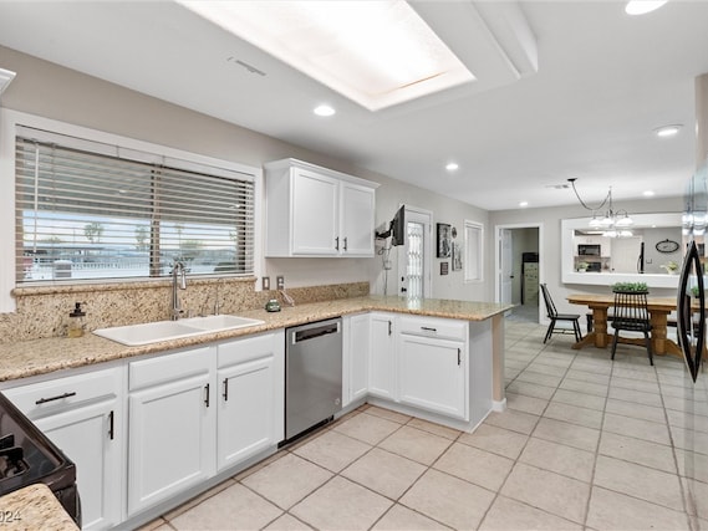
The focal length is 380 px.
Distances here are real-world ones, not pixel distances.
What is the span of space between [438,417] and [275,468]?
133cm

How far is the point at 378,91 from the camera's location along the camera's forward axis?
259 centimetres

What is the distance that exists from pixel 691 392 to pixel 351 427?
2.05 meters

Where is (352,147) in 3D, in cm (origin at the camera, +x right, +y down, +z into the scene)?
(-1, -113, 363)

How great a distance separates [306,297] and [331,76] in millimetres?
1975

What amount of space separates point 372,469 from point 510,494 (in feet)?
2.57

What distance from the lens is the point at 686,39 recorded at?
187 cm

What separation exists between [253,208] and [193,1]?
1708 millimetres

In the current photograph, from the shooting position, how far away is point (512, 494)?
2.10 meters

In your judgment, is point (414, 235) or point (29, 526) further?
point (414, 235)

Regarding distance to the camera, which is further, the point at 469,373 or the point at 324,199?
the point at 324,199

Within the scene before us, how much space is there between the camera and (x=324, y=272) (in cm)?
384

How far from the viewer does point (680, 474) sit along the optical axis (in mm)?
2282

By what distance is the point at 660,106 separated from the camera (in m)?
2.67

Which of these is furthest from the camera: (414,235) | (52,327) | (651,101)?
(414,235)

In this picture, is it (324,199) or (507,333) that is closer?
(324,199)

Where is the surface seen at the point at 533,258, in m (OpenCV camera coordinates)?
(4.82, -0.20, 10.32)

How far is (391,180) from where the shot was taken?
4.89 meters

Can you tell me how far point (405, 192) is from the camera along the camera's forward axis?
5152mm

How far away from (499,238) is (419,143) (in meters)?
5.31

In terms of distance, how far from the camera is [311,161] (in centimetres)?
373

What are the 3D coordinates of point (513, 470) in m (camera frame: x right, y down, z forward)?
(0.97, 1.25, 2.33)

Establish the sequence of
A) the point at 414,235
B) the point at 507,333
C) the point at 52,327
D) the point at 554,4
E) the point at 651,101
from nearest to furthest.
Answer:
the point at 554,4 < the point at 52,327 < the point at 651,101 < the point at 414,235 < the point at 507,333
